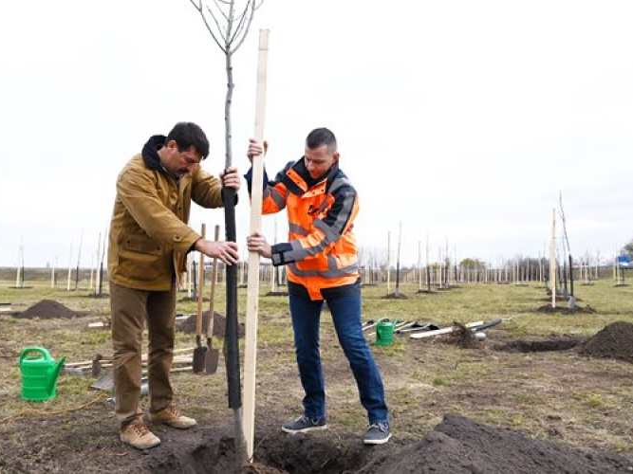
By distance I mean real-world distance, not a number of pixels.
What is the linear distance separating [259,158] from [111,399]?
2933 millimetres

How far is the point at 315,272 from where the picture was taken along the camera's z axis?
3.75m

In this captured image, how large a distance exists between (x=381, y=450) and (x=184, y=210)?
2197mm

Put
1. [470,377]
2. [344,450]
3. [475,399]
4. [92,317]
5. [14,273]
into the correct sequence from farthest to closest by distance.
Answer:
[14,273]
[92,317]
[470,377]
[475,399]
[344,450]

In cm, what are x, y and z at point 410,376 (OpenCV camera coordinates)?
(115, 171, 652)

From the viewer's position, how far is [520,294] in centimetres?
2828

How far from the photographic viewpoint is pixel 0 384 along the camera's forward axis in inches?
232

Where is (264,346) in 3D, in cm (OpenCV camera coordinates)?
(-86, 180, 879)

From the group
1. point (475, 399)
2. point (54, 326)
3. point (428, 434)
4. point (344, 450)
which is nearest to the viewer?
point (428, 434)

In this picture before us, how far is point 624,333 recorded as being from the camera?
812cm

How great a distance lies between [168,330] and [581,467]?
9.53ft

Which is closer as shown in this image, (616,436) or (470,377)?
(616,436)

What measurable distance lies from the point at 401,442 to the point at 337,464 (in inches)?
18.5

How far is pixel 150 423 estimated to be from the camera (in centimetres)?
412

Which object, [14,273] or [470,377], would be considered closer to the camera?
[470,377]

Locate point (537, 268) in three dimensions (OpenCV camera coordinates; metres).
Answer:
(22.87, 3.29, 55.05)

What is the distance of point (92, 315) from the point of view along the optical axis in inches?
587

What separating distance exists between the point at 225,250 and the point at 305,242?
2.00 ft

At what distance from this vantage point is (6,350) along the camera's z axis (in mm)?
8476

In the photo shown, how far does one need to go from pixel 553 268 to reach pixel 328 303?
14663 millimetres

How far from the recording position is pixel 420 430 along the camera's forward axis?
164 inches

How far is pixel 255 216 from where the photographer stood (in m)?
3.36

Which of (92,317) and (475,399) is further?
(92,317)
